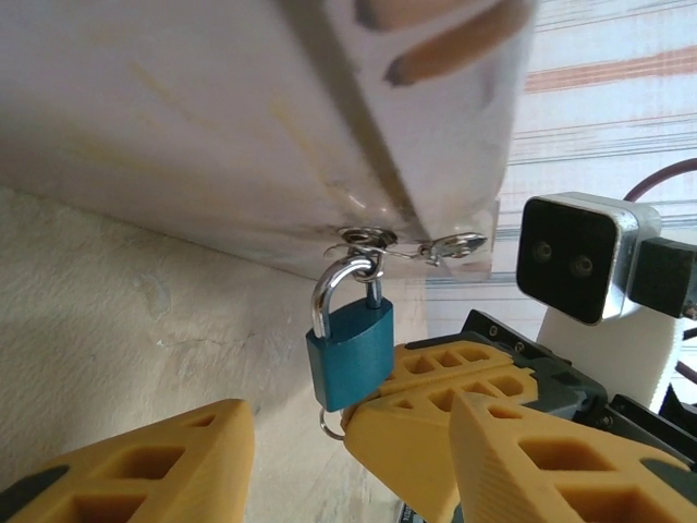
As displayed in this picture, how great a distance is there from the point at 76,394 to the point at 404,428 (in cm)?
8.2

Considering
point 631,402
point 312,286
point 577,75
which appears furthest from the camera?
point 577,75

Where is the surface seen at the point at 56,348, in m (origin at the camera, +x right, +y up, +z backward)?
(-0.058, -0.018, -0.084)

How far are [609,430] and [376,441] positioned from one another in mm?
86

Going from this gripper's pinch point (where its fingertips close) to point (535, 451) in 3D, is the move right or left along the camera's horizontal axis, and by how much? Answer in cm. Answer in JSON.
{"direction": "right", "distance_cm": 3.1}

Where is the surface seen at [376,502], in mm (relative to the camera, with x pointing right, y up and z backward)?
(25, -186, -321)

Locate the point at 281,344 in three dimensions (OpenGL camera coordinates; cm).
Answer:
(-2.6, -3.6, -17.9)

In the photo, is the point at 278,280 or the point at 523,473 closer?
the point at 523,473

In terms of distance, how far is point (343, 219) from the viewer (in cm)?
8.3

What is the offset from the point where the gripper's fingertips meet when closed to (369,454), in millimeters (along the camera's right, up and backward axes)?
(7, -23, -30)

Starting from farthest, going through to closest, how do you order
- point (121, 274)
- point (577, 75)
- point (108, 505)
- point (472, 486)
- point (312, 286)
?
point (577, 75)
point (312, 286)
point (121, 274)
point (472, 486)
point (108, 505)

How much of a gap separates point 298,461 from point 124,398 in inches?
4.48

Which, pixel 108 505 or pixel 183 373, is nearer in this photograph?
pixel 108 505

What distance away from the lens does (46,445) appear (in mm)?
82

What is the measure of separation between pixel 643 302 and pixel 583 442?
99mm

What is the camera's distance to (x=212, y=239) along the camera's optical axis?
11.5cm

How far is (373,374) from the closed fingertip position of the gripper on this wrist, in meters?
0.021

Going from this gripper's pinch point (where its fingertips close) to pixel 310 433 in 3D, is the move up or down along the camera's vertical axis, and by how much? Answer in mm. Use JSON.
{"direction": "down", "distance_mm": 50}

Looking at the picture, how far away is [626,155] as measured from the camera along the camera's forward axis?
0.613m

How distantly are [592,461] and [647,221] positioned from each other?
10.6 centimetres

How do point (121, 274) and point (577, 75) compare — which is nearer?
point (121, 274)

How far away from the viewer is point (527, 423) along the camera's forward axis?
0.245ft

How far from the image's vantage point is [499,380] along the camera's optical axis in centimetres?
14.4

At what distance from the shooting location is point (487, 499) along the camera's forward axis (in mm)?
71

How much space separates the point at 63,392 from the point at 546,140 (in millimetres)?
698

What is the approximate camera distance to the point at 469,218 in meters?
0.079

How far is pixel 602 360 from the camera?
0.543ft
